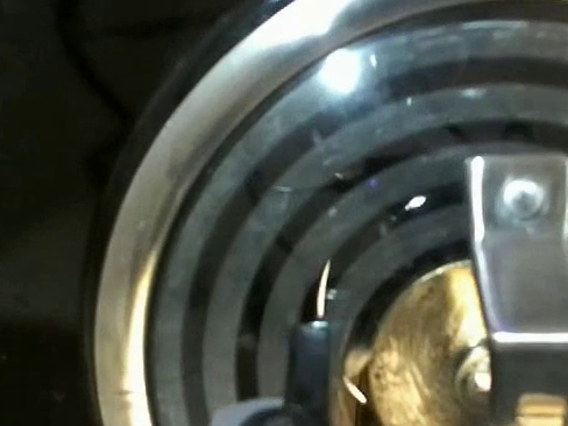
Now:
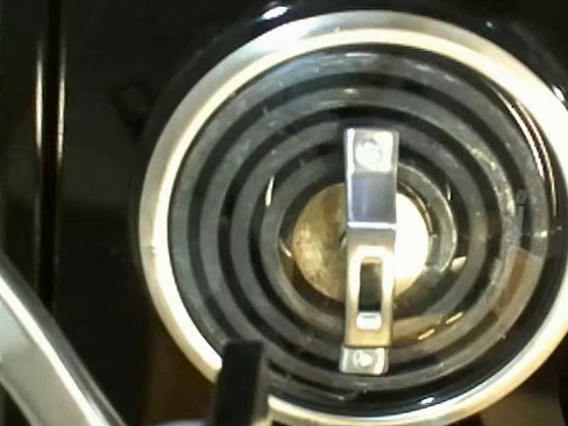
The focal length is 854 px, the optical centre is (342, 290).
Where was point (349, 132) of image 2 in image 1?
[475, 164]
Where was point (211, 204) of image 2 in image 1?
[222, 311]
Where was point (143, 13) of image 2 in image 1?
out of view
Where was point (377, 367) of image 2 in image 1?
out of view
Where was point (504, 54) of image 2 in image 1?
out of view
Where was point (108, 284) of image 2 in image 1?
out of view
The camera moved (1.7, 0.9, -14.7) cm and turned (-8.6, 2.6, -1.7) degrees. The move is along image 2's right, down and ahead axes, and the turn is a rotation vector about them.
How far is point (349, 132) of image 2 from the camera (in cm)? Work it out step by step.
Same point in image 1: (475, 164)
Lens distortion: small
With the camera's turn undone = (475, 164) rotated by (8.6, -2.6, 1.7) degrees = (445, 34)
Shift in y = 34 - 132 = -98 px
Pixels from centre = 34 - 290 = -256 px
Depth = (focal length * move down - pixels from centre * move ahead) / shift = (854 * 0.9 - (-256) * (-14.7)) / (-98) = (768.6 - 3763.2) / (-98) = -2994.6 / (-98) = 30.6 cm
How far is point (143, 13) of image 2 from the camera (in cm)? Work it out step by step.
Same point in image 1: out of view, so can't triangulate
Depth by eye: about 31.0 cm
